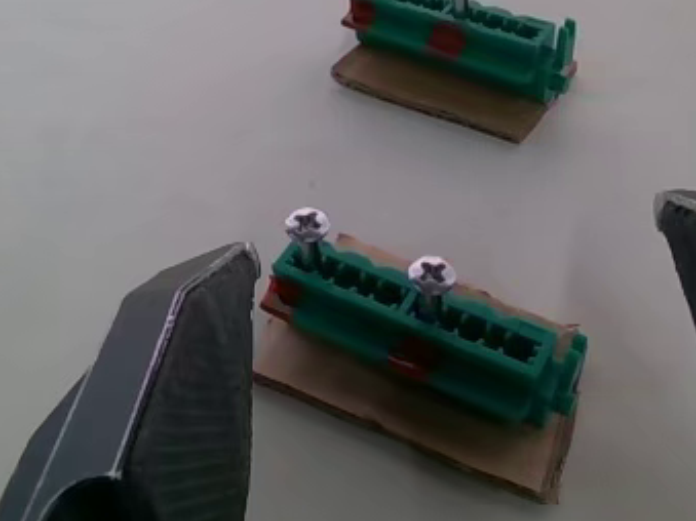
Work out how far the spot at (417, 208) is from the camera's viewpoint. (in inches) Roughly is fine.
approximately 6 inches
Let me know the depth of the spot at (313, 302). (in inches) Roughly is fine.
approximately 5 inches
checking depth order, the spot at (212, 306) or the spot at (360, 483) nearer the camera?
the spot at (212, 306)
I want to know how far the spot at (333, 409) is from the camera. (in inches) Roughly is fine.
approximately 5 inches
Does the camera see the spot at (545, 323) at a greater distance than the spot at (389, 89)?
nope
